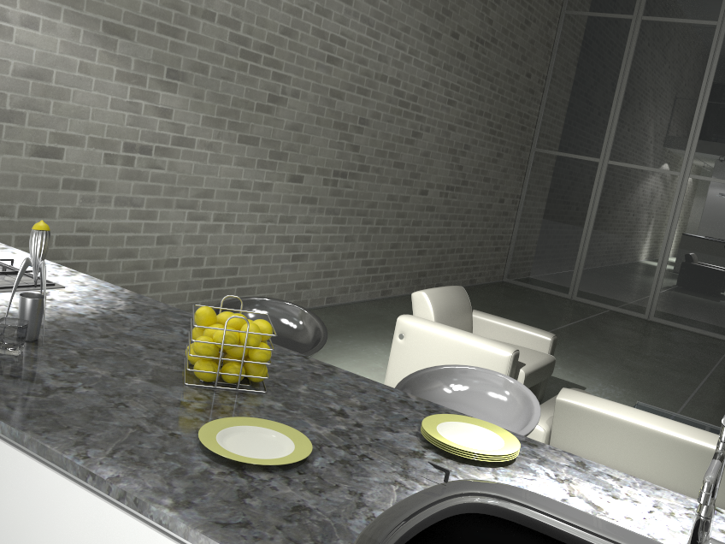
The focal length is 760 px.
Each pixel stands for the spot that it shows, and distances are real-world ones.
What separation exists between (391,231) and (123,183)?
3.72m

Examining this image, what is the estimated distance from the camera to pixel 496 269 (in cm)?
1111

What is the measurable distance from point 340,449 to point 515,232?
1008 centimetres

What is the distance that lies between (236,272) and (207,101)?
4.67ft

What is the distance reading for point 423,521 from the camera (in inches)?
51.9

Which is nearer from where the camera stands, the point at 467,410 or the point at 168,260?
the point at 467,410

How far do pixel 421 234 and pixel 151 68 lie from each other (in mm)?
4474

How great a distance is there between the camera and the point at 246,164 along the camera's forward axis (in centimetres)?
590

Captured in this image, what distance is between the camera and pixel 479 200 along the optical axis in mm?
9955

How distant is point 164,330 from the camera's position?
2096 mm

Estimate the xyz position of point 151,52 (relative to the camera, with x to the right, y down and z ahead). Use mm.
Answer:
(-1355, -1410, 4868)

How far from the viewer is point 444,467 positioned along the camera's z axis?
1520 millimetres

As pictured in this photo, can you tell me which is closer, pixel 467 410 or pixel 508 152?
pixel 467 410

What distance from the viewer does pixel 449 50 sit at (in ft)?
27.1

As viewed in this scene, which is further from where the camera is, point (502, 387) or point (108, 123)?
point (108, 123)

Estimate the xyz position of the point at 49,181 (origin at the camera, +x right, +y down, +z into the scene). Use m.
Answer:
(-1.84, -0.53, 4.47)

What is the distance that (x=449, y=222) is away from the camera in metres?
9.33

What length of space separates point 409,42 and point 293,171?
2.08m

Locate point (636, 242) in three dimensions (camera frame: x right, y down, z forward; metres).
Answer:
(3.77, -0.41, 10.40)

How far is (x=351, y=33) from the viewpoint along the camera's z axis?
6654mm

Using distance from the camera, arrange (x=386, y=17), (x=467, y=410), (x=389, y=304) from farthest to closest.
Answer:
(x=389, y=304)
(x=386, y=17)
(x=467, y=410)

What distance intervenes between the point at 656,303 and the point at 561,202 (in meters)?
1.92

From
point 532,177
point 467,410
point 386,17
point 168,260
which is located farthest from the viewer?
point 532,177
